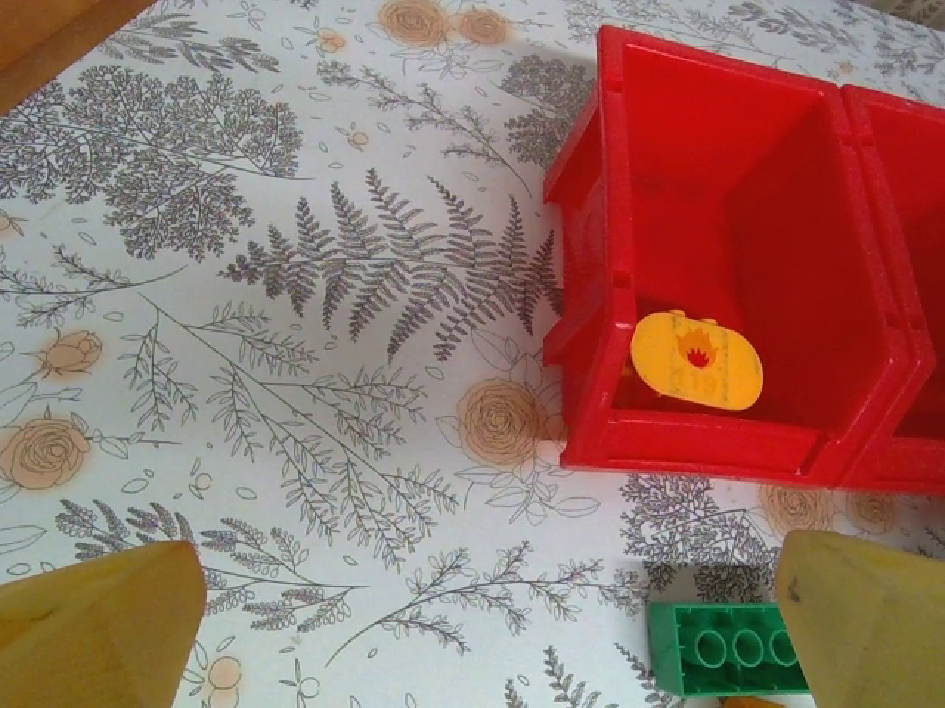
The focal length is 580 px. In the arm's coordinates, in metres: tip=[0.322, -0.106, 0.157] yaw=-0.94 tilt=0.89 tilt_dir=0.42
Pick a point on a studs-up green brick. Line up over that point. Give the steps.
Studs-up green brick: pixel (724, 649)
Going straight down, the gripper lands at: (396, 590)
Gap right in the picture ≈ 0.122 m
Gap up in the picture ≈ -0.023 m
Picture right, in the arm's axes = (cos(yaw), sin(yaw)) = (cos(-0.94), sin(-0.94)) = (0.590, -0.808)
Picture up, in the arm's axes = (-sin(yaw), cos(yaw)) = (0.808, 0.590)
Move = gap right · picture right + gap up · picture up = 0.122 · (0.590, -0.808) + (-0.023) · (0.808, 0.590) = (0.053, -0.112) m
Target = tip + move = (0.322, -0.106) + (0.053, -0.112) = (0.375, -0.218) m
Distance to move = √(0.053² + (-0.112)²) = 0.124 m
Lined up before the move (within 0.02 m)? 0.124 ≥ 0.02, so no
